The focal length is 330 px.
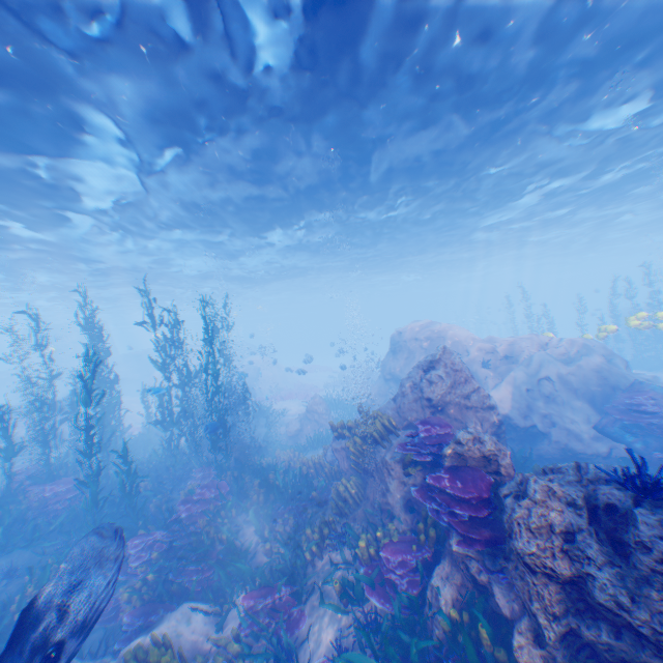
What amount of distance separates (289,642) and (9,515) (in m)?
10.0

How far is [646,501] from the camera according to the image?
3906 millimetres

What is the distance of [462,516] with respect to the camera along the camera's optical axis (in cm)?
522

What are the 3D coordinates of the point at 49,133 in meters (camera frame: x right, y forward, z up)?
(-8.67, 10.18, 6.09)

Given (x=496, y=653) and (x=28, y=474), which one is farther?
(x=28, y=474)

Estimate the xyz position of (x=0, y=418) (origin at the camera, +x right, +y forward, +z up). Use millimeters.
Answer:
(-10889, 10906, -2846)

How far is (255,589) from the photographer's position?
6863mm

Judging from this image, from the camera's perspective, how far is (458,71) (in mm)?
9680

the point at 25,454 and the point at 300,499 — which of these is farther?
the point at 25,454

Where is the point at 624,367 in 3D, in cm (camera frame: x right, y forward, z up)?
(1292, 1464, -158)

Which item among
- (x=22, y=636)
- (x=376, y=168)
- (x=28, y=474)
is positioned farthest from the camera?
(x=376, y=168)

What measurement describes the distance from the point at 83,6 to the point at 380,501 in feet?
40.7

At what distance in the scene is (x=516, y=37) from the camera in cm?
872

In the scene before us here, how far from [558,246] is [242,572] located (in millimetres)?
45304

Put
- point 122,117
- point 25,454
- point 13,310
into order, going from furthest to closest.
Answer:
point 13,310
point 25,454
point 122,117

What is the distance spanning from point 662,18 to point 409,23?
6.86 meters

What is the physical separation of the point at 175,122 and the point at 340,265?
25567mm

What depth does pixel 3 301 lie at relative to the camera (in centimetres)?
3328

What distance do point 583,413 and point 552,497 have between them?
10.8 meters

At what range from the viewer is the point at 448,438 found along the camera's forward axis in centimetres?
670

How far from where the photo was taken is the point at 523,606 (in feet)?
13.9

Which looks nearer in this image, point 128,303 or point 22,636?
point 22,636

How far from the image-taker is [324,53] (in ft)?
27.9
